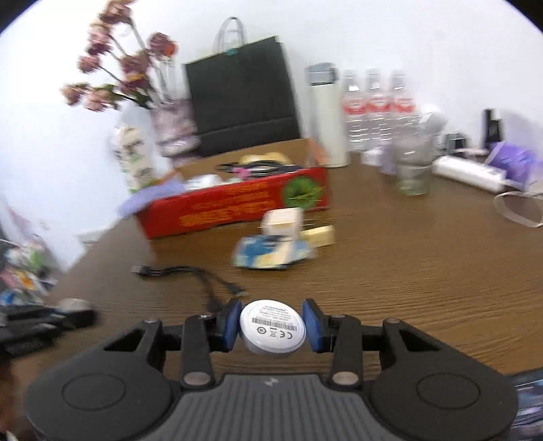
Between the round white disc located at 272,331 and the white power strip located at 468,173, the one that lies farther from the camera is the white power strip.
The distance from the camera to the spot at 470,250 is 23.1 cm.
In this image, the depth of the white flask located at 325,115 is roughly 46.2 cm.
